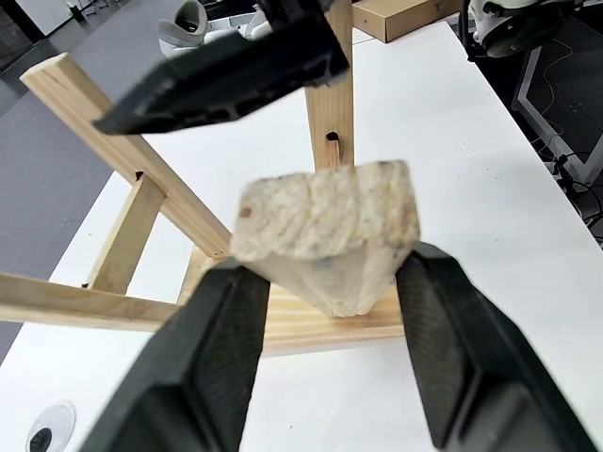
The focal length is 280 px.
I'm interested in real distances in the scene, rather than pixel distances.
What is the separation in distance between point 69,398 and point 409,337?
36.3 cm

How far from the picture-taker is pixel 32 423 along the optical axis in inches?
10.77

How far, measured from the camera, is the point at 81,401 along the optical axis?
0.279 meters

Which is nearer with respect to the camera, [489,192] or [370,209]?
[370,209]

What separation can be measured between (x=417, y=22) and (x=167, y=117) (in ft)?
2.097

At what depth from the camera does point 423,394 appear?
75mm

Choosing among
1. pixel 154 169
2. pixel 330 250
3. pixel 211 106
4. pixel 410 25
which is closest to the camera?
pixel 330 250

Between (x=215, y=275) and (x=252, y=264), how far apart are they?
1.1 cm

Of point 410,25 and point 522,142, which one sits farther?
point 410,25

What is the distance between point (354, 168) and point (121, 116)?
73 millimetres

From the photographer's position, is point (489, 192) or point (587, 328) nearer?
point (587, 328)

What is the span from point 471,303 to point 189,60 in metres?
0.103

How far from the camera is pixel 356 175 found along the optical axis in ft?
0.235

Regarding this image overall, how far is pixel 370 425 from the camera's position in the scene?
21.6cm

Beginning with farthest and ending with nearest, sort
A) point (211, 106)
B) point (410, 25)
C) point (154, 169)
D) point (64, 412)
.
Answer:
point (410, 25) > point (64, 412) > point (154, 169) > point (211, 106)

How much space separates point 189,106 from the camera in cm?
8.6

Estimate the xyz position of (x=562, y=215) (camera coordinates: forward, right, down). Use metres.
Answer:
(0.285, 0.246, -0.026)

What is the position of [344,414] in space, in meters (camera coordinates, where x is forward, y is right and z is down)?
(0.223, 0.021, 0.136)

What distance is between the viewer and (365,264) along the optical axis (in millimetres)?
75

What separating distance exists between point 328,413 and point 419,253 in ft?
0.653

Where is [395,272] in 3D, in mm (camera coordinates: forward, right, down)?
(88, 24, 10)

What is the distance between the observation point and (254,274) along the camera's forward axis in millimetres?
79

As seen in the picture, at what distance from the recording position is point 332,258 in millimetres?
66
